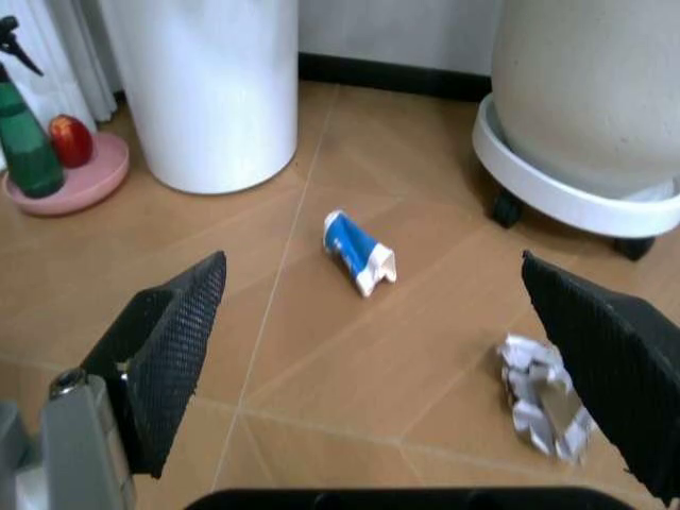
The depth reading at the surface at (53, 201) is 62.4 centimeters.
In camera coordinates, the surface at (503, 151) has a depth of 63.8 centimeters.
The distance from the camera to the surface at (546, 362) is 41.1 centimeters.
